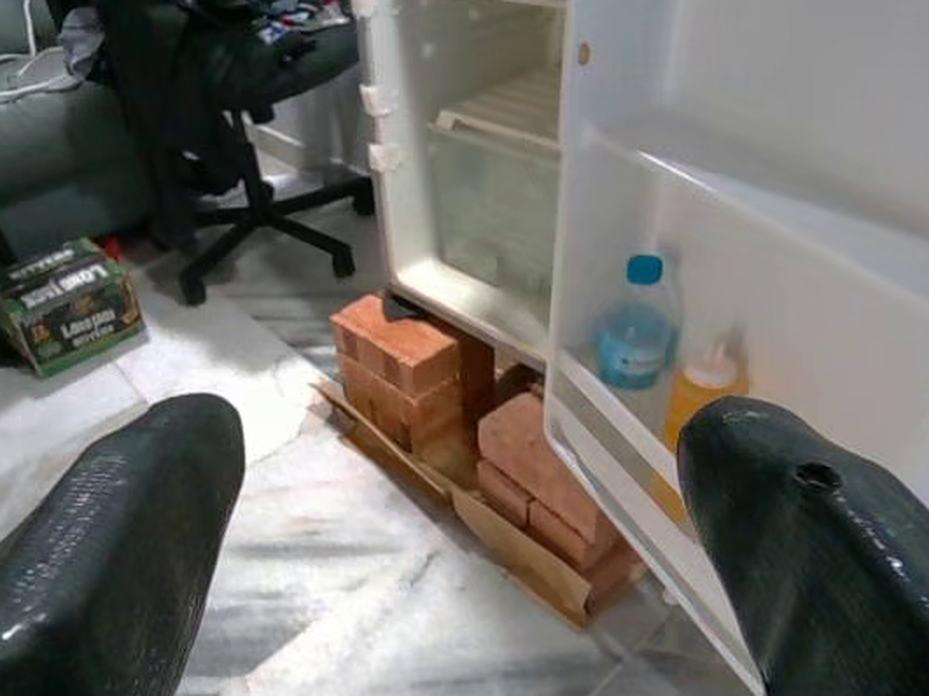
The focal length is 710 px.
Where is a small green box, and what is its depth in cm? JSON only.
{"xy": [65, 305], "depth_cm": 131.6}
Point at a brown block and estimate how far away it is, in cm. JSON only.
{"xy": [504, 494], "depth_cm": 91.5}
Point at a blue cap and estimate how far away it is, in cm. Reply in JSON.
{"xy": [644, 266], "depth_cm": 58.1}
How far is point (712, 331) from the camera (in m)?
0.57
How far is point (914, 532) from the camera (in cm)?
6.3
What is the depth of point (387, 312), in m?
1.09
